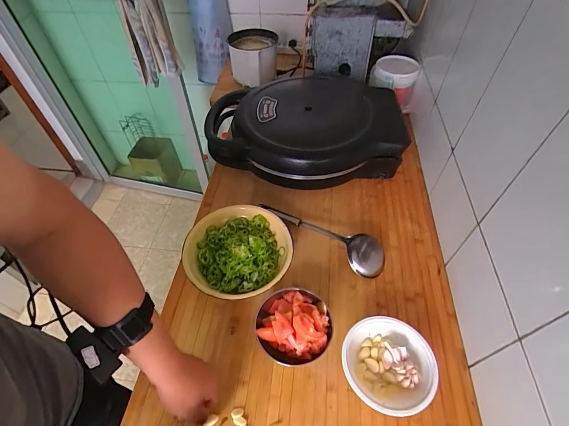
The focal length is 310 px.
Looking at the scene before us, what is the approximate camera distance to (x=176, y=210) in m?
1.69

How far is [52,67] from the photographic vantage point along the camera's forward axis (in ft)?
4.46

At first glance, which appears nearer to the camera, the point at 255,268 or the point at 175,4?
the point at 255,268

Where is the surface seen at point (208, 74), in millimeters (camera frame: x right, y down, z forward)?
(-317, -574, 1289)

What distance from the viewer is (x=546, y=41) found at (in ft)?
1.77

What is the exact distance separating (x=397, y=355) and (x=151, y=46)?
109.2 centimetres

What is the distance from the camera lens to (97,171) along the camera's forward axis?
173.8 cm

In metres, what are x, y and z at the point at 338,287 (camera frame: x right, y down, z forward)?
(0.112, 0.154, 0.637)

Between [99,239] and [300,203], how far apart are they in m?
0.48

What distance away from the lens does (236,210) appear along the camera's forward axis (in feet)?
2.27

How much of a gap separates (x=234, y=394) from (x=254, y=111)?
0.63 meters

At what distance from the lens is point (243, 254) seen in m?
0.61

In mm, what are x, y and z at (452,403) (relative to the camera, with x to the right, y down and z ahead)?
(268, 305, 493)

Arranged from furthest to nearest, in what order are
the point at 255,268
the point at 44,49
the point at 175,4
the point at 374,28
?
the point at 44,49, the point at 175,4, the point at 374,28, the point at 255,268

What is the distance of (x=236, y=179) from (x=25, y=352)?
52.5 cm

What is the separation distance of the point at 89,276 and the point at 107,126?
1.46m

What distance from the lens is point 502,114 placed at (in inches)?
26.01

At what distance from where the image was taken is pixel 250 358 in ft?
1.76

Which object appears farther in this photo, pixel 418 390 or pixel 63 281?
pixel 418 390

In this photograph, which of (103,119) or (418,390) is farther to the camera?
(103,119)

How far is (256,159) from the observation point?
2.392 ft

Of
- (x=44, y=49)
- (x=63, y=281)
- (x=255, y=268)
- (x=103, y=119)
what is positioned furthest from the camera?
(x=103, y=119)

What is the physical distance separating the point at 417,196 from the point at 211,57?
951 mm
